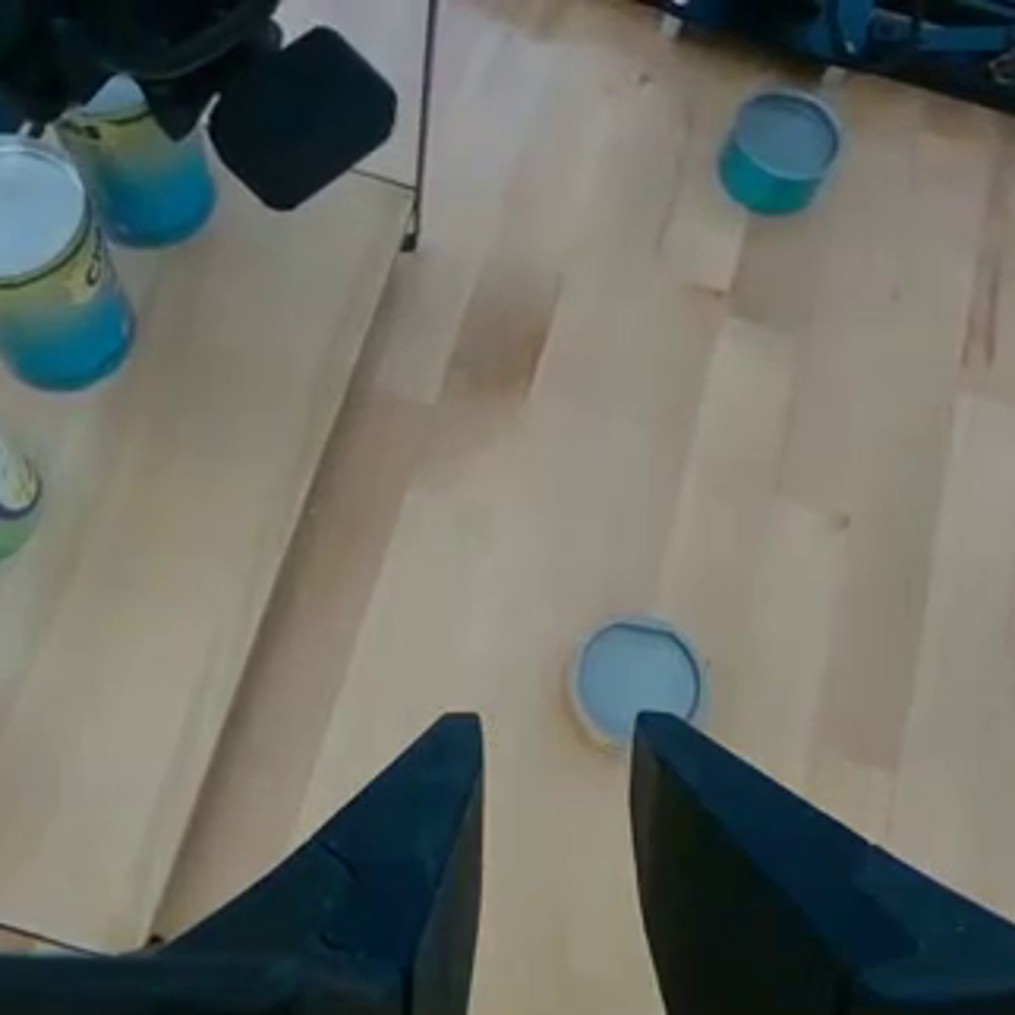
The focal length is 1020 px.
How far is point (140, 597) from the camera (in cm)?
47.0
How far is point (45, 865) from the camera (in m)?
0.434
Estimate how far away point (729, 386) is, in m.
0.575
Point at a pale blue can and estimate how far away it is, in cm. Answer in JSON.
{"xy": [786, 137], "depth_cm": 58.9}
